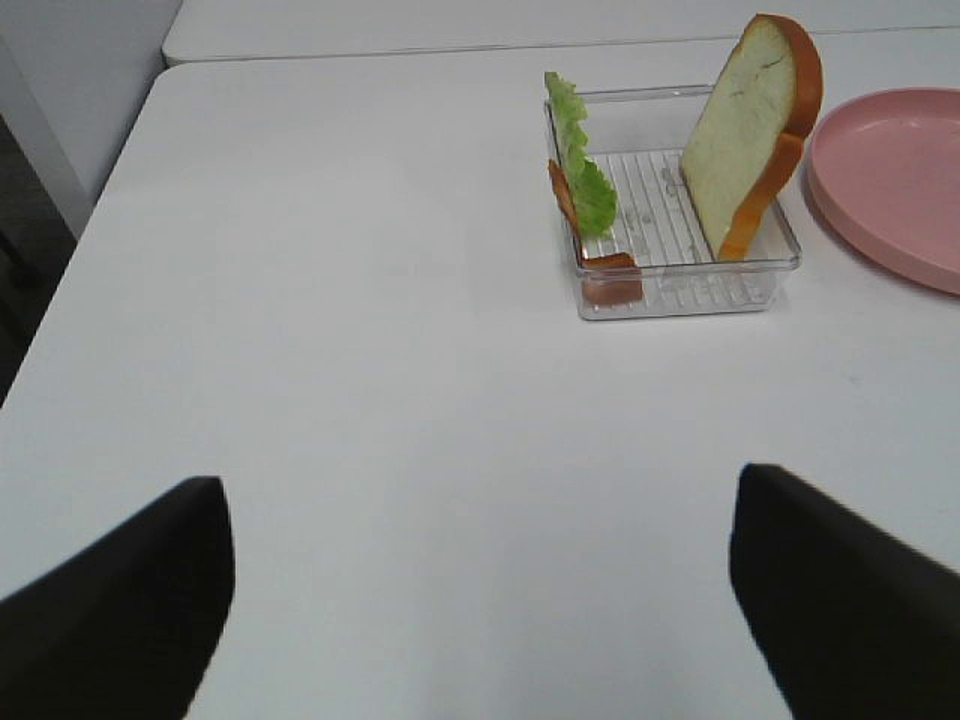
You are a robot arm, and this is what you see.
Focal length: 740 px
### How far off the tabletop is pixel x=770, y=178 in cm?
about 7.2cm

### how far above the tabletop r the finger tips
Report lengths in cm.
about 24.3cm

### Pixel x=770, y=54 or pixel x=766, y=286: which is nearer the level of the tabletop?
pixel x=766, y=286

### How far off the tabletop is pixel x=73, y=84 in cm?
about 5.7cm

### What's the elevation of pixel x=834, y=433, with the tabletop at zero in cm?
about 0.0cm

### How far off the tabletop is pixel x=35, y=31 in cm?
about 10.5cm

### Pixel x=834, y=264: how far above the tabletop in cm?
about 0.0cm

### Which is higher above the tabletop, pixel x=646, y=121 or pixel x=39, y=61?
pixel x=39, y=61

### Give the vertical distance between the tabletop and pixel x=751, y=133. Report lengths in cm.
about 8.3cm

